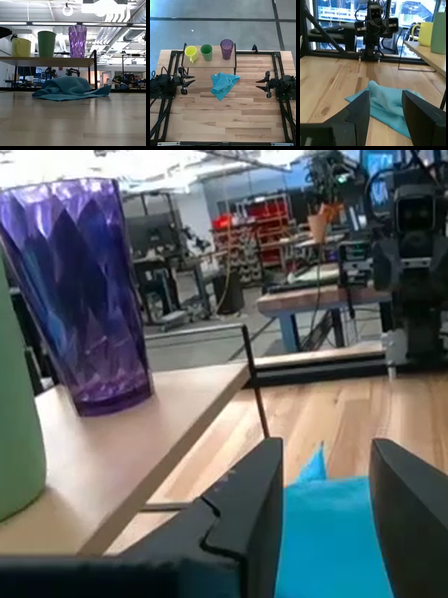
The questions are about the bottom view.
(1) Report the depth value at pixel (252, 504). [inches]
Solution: 2.9 in
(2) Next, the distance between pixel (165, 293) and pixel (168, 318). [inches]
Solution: 11.1 in
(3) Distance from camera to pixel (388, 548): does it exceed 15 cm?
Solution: No
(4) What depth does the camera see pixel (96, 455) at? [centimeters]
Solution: 29.3 cm
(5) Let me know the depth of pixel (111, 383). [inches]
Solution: 14.3 in
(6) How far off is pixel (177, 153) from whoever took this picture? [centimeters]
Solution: 527.8 cm
